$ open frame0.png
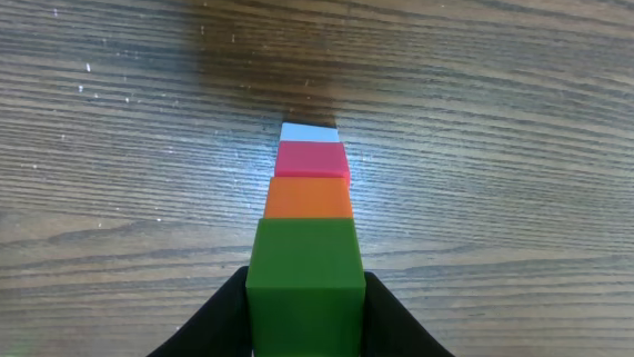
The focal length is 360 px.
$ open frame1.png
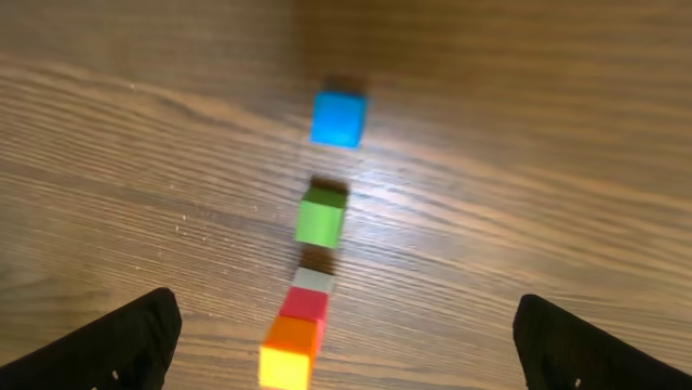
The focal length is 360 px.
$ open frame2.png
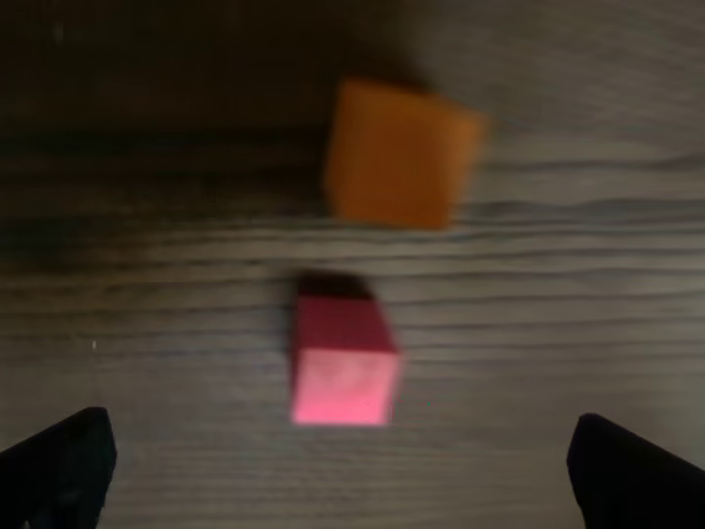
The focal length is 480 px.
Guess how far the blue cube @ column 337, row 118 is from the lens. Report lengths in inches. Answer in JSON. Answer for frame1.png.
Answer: {"answer_in": 7.5}
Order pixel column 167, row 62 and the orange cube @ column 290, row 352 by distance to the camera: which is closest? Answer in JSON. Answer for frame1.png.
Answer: {"answer": "orange cube @ column 290, row 352"}
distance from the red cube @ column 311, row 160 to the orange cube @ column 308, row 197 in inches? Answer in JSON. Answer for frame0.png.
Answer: {"answer_in": 0.9}
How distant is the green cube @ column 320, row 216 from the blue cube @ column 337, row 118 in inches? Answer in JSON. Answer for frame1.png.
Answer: {"answer_in": 2.2}
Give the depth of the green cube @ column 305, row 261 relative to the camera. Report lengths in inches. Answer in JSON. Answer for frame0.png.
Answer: {"answer_in": 3.2}
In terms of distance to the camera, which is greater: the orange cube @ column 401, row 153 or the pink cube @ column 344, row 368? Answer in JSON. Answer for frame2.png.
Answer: {"answer": "pink cube"}
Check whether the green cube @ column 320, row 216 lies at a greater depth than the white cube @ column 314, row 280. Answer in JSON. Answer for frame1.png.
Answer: {"answer": false}
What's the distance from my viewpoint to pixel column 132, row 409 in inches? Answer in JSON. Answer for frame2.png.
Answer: {"answer_in": 6.0}
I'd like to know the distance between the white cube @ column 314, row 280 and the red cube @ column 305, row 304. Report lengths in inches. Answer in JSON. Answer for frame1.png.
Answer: {"answer_in": 1.3}
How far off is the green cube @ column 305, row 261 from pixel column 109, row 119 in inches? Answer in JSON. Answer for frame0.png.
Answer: {"answer_in": 5.4}
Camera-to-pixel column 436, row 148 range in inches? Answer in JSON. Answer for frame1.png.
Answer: {"answer_in": 8.5}
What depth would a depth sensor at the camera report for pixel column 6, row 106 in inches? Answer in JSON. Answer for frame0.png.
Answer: {"answer_in": 6.4}
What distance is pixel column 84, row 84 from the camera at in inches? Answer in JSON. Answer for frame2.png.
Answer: {"answer_in": 4.2}
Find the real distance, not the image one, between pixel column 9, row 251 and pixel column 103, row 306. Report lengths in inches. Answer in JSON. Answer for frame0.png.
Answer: {"answer_in": 2.4}
